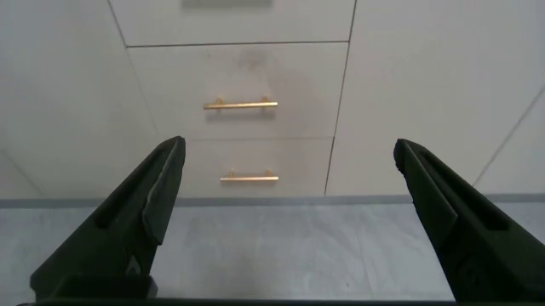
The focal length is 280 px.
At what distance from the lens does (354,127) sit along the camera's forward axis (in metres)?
0.642

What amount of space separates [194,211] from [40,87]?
51.7 centimetres

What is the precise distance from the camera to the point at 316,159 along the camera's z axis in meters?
0.715

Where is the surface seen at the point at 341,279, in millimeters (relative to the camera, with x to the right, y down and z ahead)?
(187, 339, 737)

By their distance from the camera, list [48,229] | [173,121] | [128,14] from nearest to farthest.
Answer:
[128,14] < [173,121] < [48,229]

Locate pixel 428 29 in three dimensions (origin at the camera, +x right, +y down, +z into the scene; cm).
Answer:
(27.5, -21.5, 48.0)

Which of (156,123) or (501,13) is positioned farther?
(156,123)

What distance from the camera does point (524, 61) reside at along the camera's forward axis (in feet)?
1.717

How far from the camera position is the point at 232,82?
21.71 inches

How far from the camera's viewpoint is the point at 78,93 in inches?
22.47

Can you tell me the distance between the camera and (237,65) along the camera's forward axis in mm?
525

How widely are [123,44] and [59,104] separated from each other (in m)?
0.234

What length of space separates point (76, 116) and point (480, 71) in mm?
854

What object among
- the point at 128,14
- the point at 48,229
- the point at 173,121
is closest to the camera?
the point at 128,14

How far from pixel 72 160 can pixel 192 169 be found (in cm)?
31.6

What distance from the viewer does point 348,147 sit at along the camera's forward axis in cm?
68.8

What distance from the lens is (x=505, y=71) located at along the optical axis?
21.26 inches

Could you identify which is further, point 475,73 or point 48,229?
point 48,229

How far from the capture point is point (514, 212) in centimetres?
85.9

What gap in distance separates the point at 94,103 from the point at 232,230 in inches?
19.69

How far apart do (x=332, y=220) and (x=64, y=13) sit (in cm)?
79.3

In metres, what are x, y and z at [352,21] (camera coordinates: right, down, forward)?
(0.139, -0.225, 0.474)

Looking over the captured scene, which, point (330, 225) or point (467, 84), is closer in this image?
point (467, 84)
